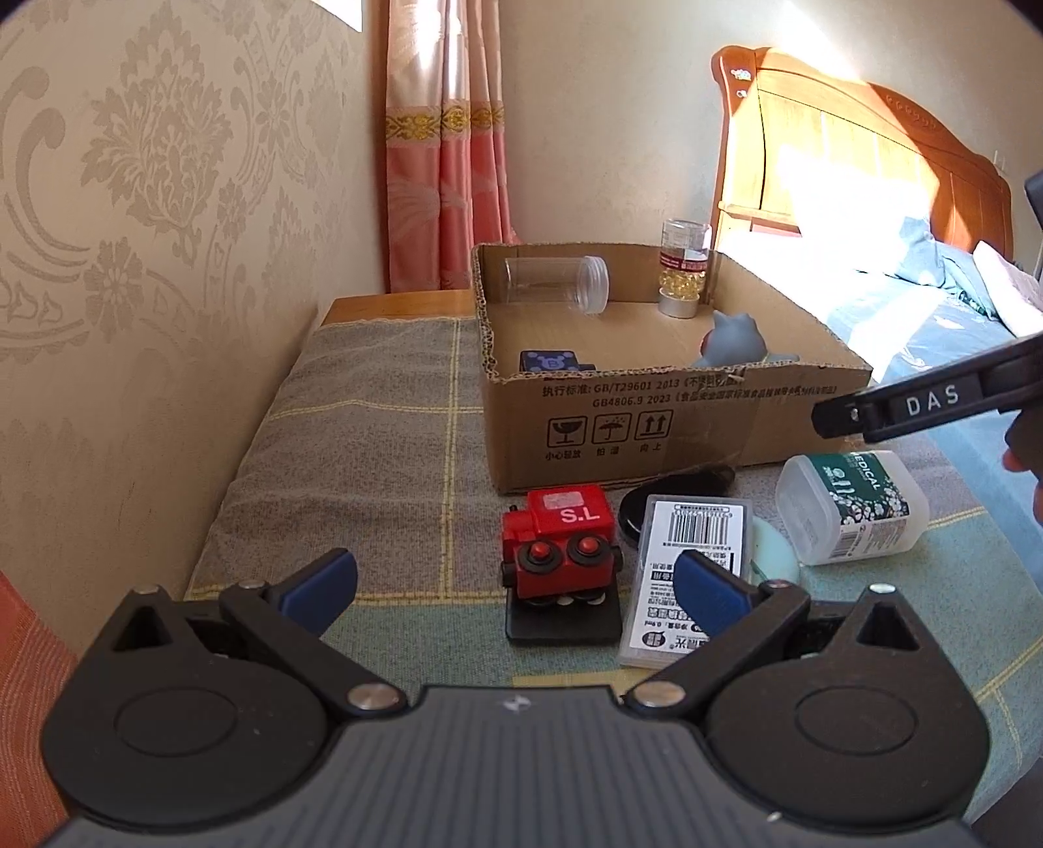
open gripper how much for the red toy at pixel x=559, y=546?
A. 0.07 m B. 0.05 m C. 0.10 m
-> B
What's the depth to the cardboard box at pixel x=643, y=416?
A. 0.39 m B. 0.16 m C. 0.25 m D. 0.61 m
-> C
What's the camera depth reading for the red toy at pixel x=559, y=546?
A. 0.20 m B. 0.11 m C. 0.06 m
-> A
